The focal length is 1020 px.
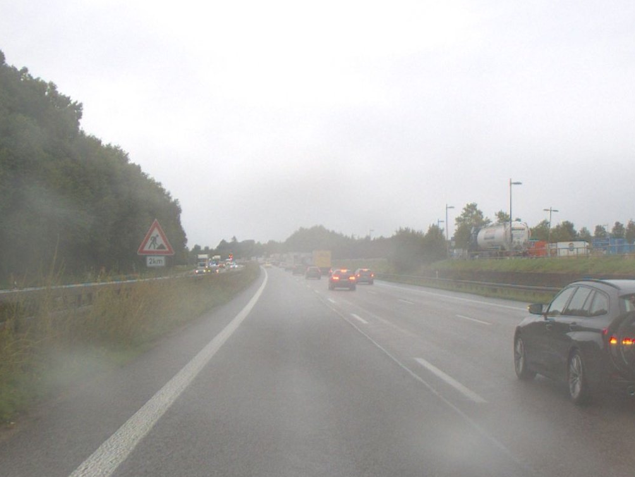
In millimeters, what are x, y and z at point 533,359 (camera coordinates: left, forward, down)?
(-3035, 14307, 1615)

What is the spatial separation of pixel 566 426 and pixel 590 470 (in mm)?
2361

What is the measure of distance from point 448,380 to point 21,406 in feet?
20.3

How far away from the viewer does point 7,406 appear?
10463mm

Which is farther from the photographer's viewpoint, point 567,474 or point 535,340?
point 535,340

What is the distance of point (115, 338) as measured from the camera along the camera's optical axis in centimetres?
1860

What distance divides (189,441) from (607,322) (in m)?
4.31

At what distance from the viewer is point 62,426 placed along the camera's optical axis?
9.78 metres

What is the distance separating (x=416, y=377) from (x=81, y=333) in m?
5.27

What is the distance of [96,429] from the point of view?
31.5 feet

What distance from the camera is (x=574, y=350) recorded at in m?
10.5

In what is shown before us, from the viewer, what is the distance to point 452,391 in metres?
13.0

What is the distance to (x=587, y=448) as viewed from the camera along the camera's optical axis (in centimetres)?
899

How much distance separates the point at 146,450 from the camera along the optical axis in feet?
28.2

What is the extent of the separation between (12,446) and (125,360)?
7818 millimetres

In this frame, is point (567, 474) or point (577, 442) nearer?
point (567, 474)

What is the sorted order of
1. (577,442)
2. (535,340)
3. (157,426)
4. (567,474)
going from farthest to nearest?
(535,340) > (157,426) > (577,442) > (567,474)

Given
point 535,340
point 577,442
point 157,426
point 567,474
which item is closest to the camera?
point 567,474

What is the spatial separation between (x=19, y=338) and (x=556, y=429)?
6.94 metres

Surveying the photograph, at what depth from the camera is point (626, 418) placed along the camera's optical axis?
10630mm

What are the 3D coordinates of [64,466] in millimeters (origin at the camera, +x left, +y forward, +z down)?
(1970, 7879, 1688)

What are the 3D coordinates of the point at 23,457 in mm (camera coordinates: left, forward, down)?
(2395, 8235, 1696)
